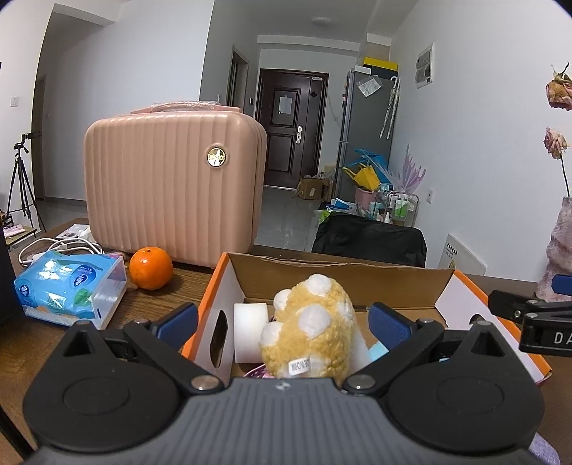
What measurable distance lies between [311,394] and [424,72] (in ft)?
7.661

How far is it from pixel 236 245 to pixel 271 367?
249 millimetres

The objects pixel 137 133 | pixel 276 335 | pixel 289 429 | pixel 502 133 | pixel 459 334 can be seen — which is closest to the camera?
pixel 289 429

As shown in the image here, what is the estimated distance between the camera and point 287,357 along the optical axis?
0.456 ft

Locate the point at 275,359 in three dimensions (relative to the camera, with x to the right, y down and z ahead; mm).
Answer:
(-5, 70, 145)

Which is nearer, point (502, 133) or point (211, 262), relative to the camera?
point (211, 262)

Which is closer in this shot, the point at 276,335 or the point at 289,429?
the point at 289,429

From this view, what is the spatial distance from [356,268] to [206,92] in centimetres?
271.8

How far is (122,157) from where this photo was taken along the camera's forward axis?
335 mm

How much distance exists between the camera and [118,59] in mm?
2087

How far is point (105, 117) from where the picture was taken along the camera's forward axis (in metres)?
2.357

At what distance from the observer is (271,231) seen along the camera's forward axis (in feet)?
9.245

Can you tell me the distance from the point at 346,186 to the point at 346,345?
9.378 ft

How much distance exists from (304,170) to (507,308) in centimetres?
464.9

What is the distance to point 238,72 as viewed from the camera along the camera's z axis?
3334 millimetres

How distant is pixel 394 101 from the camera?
2.416 metres

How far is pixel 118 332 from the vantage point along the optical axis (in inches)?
3.28

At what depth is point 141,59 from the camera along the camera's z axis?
2090 mm

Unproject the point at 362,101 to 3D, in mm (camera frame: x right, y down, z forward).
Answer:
(828, -1471, 2492)

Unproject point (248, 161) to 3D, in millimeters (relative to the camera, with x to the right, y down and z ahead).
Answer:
(-47, -103, 342)

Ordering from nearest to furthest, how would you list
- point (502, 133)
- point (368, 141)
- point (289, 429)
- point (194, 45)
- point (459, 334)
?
point (289, 429) < point (459, 334) < point (502, 133) < point (194, 45) < point (368, 141)

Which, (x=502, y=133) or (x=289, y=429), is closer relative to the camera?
(x=289, y=429)

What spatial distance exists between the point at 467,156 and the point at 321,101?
3.549m
